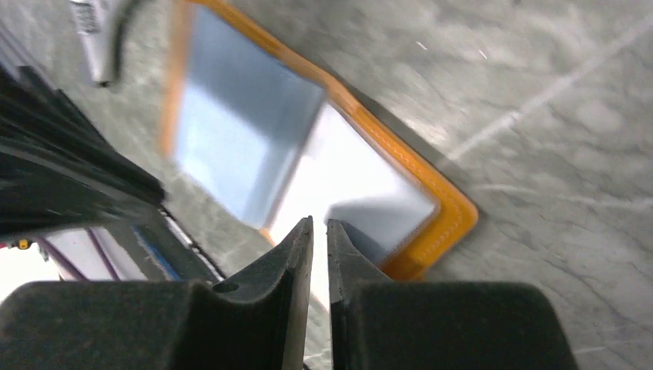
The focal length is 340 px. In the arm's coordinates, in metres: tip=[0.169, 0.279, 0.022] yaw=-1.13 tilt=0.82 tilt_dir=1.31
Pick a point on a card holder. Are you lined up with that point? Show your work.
Card holder: at (409, 215)
Going straight down, the gripper lands at: (336, 216)
Offset right in the image ~ 0.039 m
Offset up in the image ~ 0.015 m
Image right, in the arm's axes = (cos(yaw), sin(yaw)) = (cos(-1.13), sin(-1.13)) = (0.427, -0.904)
Image up, in the arm's axes = (-sin(yaw), cos(yaw)) = (0.904, 0.427)
Move = offset right * image right + offset up * image up = 0.039 * (0.427, -0.904) + 0.015 * (0.904, 0.427) = (0.030, -0.029) m
New position = tip + move = (0.169, 0.279) + (0.030, -0.029) = (0.199, 0.250) m
Distance to move = sqrt(0.030**2 + (-0.029)**2) = 0.042 m
Lined up (within 0.02 m)? 0.042 >= 0.02, so no
